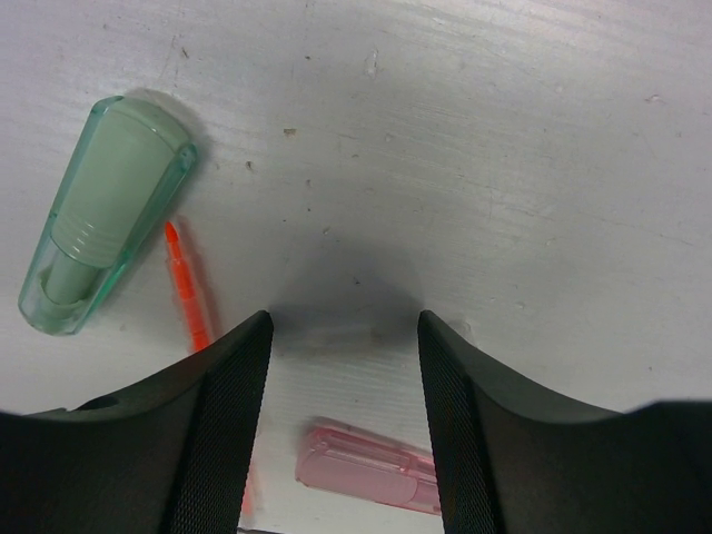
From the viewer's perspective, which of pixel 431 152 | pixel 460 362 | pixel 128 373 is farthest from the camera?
pixel 128 373

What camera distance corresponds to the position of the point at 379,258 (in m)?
0.141

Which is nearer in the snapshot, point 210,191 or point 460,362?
point 460,362

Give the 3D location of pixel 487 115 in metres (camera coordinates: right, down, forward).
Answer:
(0.035, -0.043, 0.121)

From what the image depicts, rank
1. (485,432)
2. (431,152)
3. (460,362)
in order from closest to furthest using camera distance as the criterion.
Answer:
(485,432), (460,362), (431,152)

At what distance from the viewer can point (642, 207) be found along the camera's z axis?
5.25 inches

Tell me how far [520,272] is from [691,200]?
55 millimetres

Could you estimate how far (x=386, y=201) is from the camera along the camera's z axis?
0.434 feet

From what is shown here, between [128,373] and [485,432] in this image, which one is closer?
[485,432]

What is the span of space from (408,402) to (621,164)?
0.109 metres

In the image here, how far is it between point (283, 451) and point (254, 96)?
0.138 metres

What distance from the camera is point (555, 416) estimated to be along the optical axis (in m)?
0.062

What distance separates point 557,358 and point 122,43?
6.70 inches

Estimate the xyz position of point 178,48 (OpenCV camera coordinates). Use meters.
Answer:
(-0.049, -0.058, 0.113)

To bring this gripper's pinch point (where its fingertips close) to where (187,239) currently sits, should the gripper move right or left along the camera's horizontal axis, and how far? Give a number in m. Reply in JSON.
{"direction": "left", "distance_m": 0.047}

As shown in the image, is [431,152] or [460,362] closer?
[460,362]

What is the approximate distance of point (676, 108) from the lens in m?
0.120

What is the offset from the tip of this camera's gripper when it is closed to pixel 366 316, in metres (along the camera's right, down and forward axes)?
(0.009, -0.008, 0.003)

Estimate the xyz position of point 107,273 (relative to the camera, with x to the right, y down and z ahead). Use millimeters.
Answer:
(-78, 1, 132)

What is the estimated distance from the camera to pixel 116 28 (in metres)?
0.111

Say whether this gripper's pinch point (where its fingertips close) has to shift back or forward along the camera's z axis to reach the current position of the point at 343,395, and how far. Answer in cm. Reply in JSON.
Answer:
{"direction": "forward", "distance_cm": 1.9}

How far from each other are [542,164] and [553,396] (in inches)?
2.93

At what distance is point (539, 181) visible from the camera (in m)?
0.130

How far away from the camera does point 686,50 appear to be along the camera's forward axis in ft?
0.373

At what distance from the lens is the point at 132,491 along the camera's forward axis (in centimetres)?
6.3

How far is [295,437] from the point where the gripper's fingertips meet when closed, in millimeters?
56

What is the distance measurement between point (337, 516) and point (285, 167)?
0.531 ft
